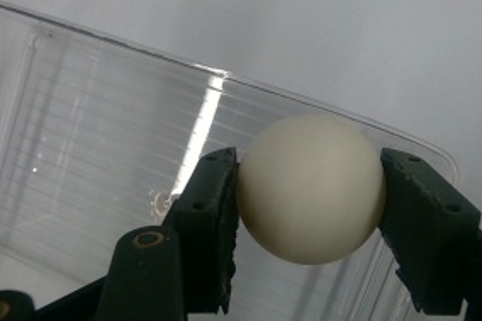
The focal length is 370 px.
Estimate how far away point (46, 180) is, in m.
0.250
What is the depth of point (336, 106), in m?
0.216
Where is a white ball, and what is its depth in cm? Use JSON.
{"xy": [309, 182], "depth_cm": 7.9}
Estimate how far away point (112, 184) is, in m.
0.241
